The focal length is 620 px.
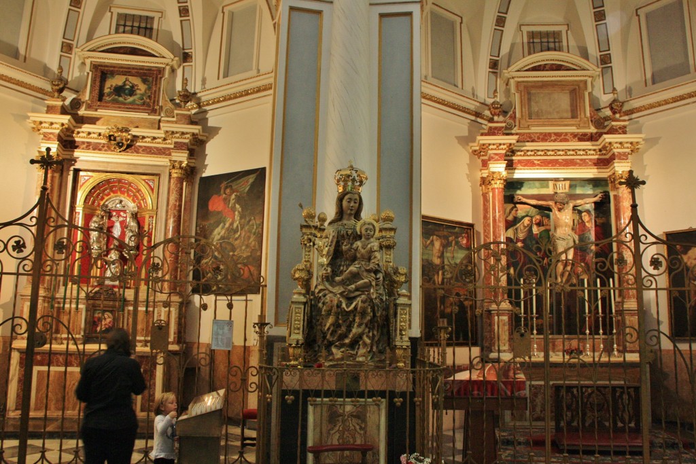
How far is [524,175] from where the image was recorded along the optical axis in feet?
40.2

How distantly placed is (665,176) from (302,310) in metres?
8.66

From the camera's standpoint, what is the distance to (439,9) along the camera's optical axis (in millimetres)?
12734

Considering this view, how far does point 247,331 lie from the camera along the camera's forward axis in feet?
35.6

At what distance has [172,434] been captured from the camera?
526 cm

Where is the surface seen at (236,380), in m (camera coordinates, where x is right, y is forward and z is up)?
(-1.83, 10.23, -2.45)

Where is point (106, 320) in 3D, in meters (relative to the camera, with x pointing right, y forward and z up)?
(-4.25, 10.94, -1.56)

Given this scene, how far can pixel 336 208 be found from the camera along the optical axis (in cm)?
628

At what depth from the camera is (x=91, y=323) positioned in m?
10.9

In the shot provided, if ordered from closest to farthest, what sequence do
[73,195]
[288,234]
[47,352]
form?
[288,234] < [47,352] < [73,195]

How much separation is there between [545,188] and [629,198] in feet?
4.96

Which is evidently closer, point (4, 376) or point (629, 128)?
point (4, 376)

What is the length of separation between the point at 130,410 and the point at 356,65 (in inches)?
184

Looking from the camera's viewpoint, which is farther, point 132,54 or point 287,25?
point 132,54

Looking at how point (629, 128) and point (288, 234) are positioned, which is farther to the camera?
point (629, 128)

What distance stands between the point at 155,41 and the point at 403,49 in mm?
6948

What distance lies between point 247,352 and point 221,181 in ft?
11.3

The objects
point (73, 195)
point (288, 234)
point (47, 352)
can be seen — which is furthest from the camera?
point (73, 195)

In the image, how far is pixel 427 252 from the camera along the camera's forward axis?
11.3m

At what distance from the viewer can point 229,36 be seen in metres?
12.6

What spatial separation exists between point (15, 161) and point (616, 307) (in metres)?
11.2

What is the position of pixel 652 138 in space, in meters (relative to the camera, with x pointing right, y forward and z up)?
(5.80, 11.84, 1.77)

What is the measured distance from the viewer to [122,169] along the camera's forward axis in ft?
38.7
